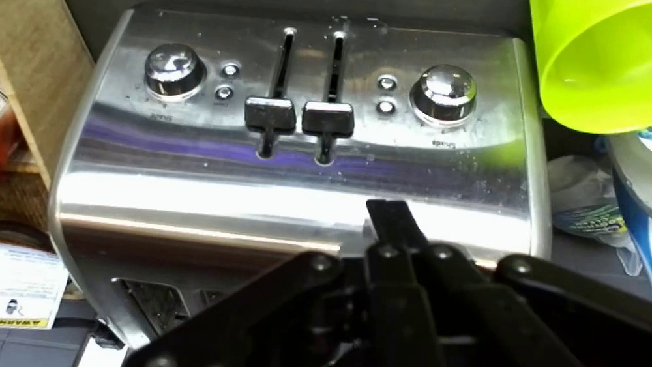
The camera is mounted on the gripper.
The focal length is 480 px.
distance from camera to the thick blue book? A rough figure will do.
Thick blue book not found.
